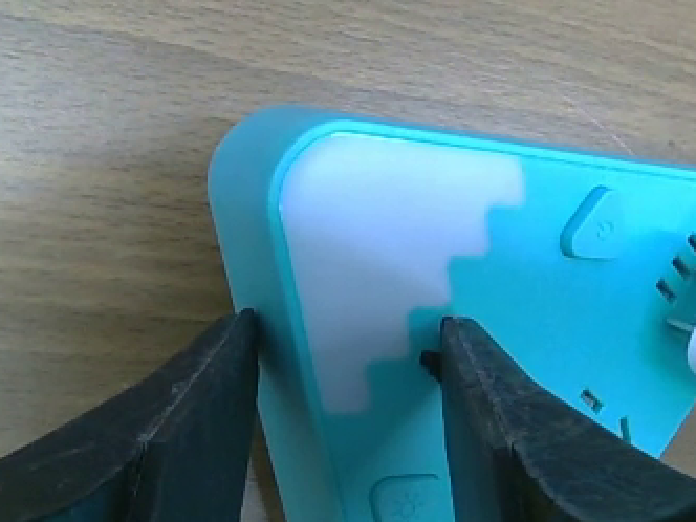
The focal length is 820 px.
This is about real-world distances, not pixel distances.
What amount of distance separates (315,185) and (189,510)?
2.20 inches

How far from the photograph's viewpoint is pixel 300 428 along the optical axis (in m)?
0.147

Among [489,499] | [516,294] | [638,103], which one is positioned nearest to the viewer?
[489,499]

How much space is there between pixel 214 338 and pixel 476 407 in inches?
1.90

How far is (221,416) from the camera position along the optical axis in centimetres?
11.5

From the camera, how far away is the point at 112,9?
0.553 feet

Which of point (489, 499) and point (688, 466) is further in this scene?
point (688, 466)

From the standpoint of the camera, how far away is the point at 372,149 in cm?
13.5

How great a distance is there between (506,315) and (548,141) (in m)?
0.064

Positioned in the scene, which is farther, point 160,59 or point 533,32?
point 533,32

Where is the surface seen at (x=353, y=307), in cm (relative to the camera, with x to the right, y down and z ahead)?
(0.1, 0.8, 14.0)

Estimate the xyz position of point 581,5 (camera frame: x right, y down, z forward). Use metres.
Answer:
(0.059, -0.064, 0.202)

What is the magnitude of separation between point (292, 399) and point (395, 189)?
41 mm

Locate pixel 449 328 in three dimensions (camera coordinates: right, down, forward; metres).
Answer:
(0.017, 0.011, 0.135)

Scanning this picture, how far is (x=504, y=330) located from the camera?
156mm

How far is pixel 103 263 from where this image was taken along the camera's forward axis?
17.2 cm

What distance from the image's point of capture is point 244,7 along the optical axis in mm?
176

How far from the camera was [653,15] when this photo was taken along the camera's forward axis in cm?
20.8

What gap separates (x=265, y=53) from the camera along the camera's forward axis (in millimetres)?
179

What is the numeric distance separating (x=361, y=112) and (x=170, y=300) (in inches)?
2.34

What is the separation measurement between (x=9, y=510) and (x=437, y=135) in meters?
0.095

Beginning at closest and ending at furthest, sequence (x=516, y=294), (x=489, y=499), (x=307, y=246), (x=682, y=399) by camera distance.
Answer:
(x=489, y=499)
(x=307, y=246)
(x=516, y=294)
(x=682, y=399)

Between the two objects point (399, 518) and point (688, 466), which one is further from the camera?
point (688, 466)
